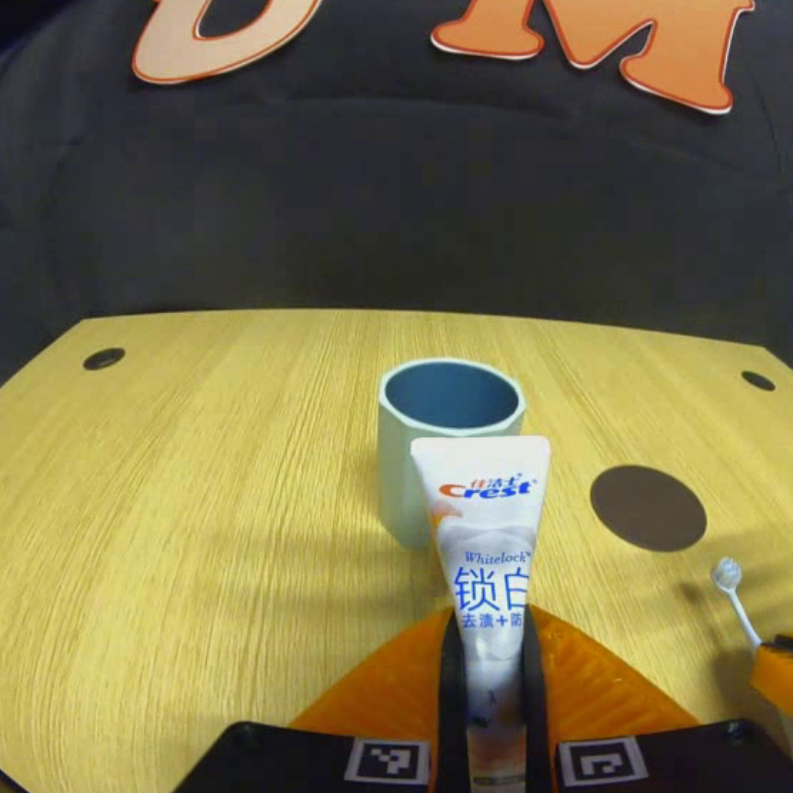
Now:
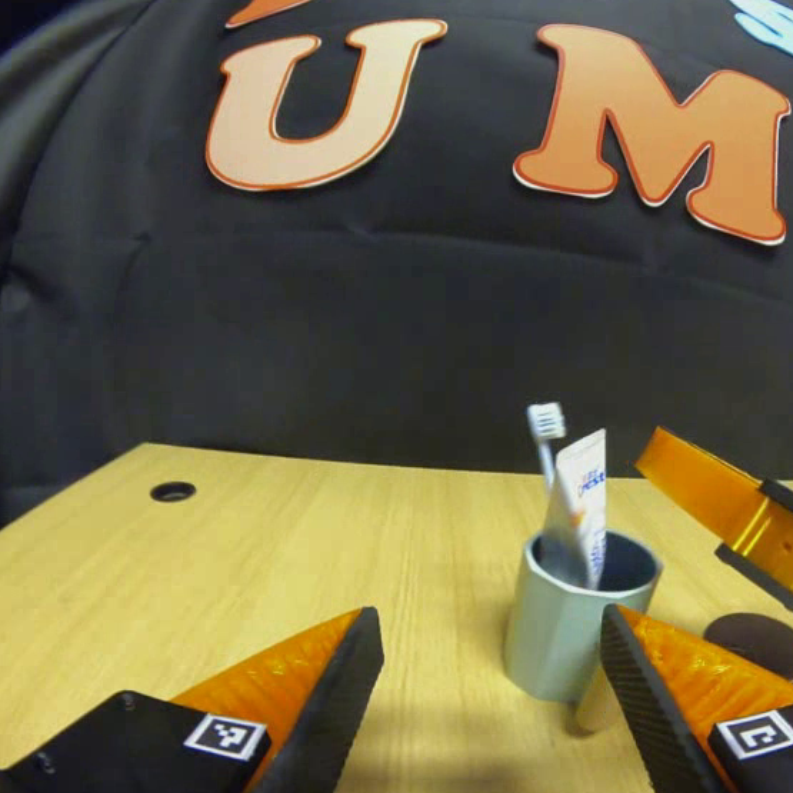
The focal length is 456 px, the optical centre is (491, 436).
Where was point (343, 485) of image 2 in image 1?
[263, 336]
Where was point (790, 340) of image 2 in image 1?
[731, 206]
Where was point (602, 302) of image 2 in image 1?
[520, 152]
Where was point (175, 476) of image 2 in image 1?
[107, 344]
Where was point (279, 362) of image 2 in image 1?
[202, 227]
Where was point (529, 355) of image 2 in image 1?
[446, 199]
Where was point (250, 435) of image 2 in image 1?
[180, 299]
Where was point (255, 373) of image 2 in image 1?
[180, 241]
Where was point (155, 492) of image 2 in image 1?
[87, 362]
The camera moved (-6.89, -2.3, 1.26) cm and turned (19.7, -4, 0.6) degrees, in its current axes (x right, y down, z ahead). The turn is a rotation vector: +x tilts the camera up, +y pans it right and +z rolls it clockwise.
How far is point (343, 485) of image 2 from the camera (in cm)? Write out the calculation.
Same point in image 1: (263, 336)
Lens distortion: too large to triangulate
Estimated depth ≈ 53.8 cm
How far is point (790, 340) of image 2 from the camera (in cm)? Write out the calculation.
Same point in image 1: (731, 206)
Lens distortion: too large to triangulate
Estimated depth ≈ 54.9 cm
